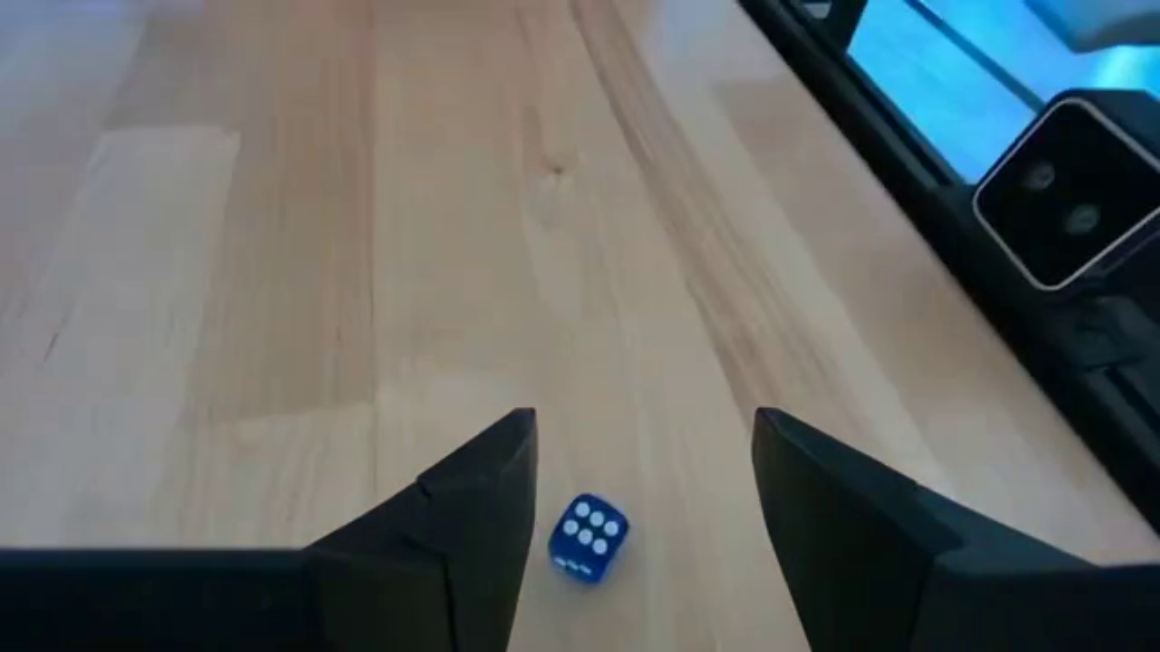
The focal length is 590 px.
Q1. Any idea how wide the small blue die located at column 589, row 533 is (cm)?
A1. Just about 1.4 centimetres.

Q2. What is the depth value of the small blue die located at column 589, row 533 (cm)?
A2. Close to 12.7 centimetres.

